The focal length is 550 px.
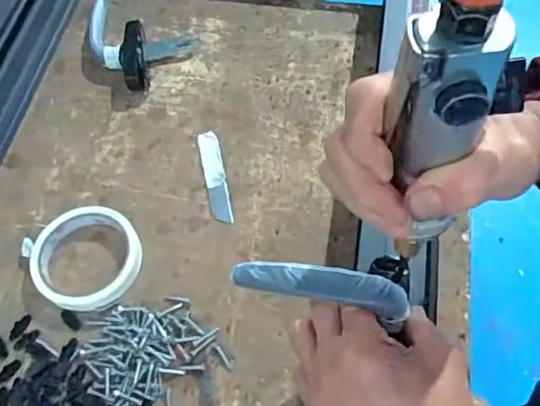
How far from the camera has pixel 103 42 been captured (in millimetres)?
603

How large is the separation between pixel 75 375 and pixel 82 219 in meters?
0.138

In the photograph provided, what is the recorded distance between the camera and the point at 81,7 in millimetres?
667

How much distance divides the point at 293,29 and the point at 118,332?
38.4cm

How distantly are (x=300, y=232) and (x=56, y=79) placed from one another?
0.320m

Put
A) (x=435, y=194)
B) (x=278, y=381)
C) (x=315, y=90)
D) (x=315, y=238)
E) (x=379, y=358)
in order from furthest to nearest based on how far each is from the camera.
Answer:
(x=315, y=90) → (x=315, y=238) → (x=278, y=381) → (x=379, y=358) → (x=435, y=194)

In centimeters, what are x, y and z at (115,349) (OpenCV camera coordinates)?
(-12.7, 12.1, 45.3)

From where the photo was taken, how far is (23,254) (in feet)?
1.626

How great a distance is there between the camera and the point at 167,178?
21.17 inches

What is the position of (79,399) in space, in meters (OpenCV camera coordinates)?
(-0.151, 0.157, 0.436)

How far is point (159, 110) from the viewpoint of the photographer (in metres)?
0.583

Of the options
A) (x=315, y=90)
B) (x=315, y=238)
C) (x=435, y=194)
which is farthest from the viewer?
(x=315, y=90)

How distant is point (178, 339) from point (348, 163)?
0.830ft

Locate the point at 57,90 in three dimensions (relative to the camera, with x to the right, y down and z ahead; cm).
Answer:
(-23.0, -12.2, 59.5)

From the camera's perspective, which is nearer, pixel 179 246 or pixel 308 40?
pixel 179 246

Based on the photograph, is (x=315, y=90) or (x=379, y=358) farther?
(x=315, y=90)

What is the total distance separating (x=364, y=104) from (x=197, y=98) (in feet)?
1.164

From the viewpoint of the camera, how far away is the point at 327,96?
0.582 meters

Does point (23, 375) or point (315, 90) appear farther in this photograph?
point (315, 90)

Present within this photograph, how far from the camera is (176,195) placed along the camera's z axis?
529 mm

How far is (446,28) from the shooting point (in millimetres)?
212

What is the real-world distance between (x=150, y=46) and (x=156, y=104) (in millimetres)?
79

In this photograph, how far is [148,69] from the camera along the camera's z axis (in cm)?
60.4
